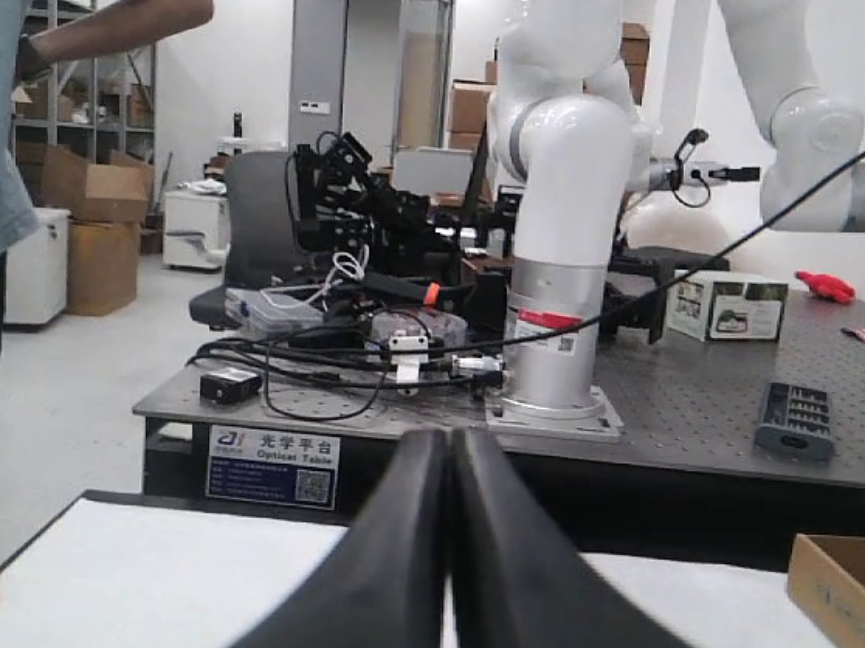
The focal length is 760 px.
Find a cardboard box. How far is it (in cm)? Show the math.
Pixel: (104, 251)
Edge pixels: (102, 316), (105, 224)
Span in pixels = √((105 - 102)² + (316 - 224)²) = 92 px
Actual span ≈ 45.2 cm
Depth = focal length × actual span / span in pixels = 760 × 45.2 / 92 = 373.4 cm
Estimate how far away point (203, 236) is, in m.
4.787
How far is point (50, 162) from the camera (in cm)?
404.0
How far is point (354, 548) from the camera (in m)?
0.083
